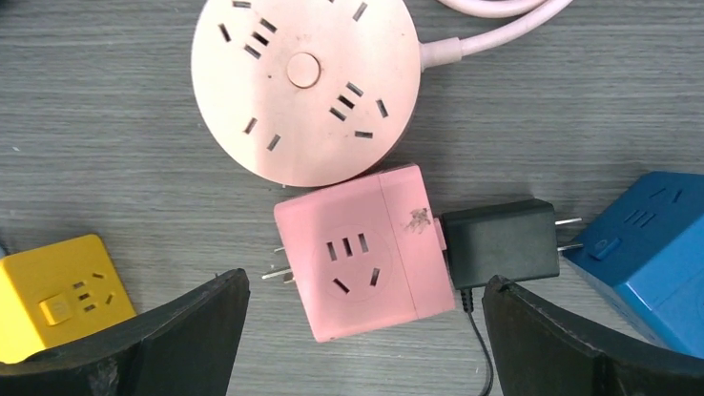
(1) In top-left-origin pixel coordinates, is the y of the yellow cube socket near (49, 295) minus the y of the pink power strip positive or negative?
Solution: Positive
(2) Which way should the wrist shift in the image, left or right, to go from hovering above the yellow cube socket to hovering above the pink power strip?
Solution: Right
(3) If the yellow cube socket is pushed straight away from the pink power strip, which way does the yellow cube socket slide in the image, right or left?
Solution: Left
